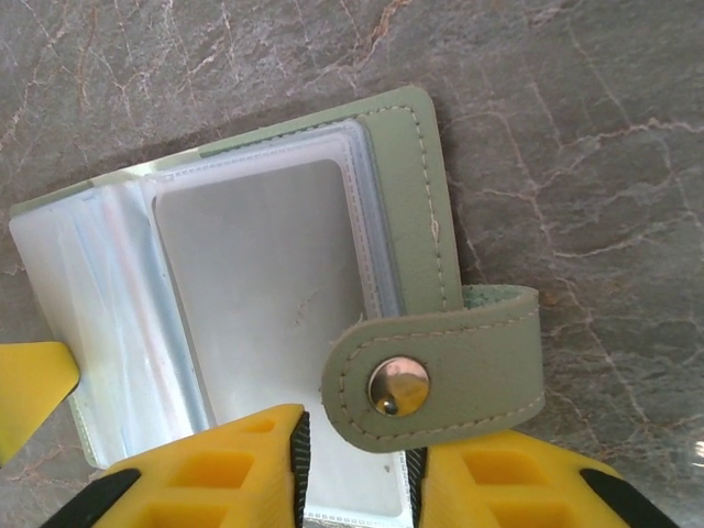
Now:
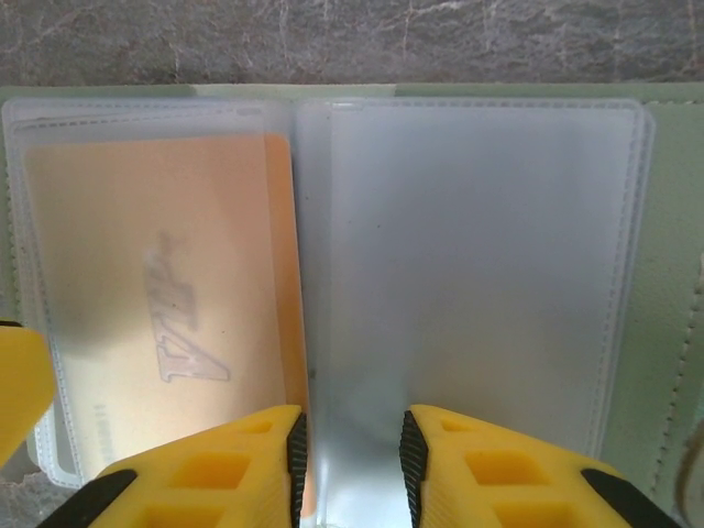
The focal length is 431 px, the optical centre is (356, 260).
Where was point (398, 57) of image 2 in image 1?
[192, 107]
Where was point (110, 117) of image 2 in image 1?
[48, 206]
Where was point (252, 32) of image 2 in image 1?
[115, 122]
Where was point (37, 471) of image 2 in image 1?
[95, 471]
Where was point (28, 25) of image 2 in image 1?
[12, 162]
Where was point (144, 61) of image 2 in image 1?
[70, 162]
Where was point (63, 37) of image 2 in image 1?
[29, 163]
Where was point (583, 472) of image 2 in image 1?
on the gripper
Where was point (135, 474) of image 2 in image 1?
on the gripper
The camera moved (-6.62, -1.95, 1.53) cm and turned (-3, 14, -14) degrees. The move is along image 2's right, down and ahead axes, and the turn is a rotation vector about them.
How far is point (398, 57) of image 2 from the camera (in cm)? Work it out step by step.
Match in image 1: (192, 107)
Lens distortion: small
With the camera's turn undone = (192, 107) rotated by (3, -14, 14) degrees = (106, 5)
Disparity in x = 106 − 398 = -292 px
Pixels from centre = 106 − 356 = -250 px
Depth = (focal length × move right − pixels from centre × move ahead) ÷ disparity = (431 × (-6.62) − (-250) × 1.53) ÷ (-292) = (-2853.22 − (-382.5)) ÷ (-292) = -2470.72 ÷ (-292) = 8.5 cm
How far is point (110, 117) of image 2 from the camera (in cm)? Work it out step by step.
Match in image 1: (48, 206)
Lens distortion: small
With the camera's turn undone = (48, 206) rotated by (3, -14, 14) degrees = (-121, 59)
Disparity in x = -121 − 110 = -231 px
Pixels from centre = -121 − 356 = -477 px
Depth = (focal length × move right − pixels from centre × move ahead) ÷ disparity = (431 × (-6.62) − (-477) × 1.53) ÷ (-231) = (-2853.22 − (-729.81)) ÷ (-231) = -2123.41 ÷ (-231) = 9.2 cm
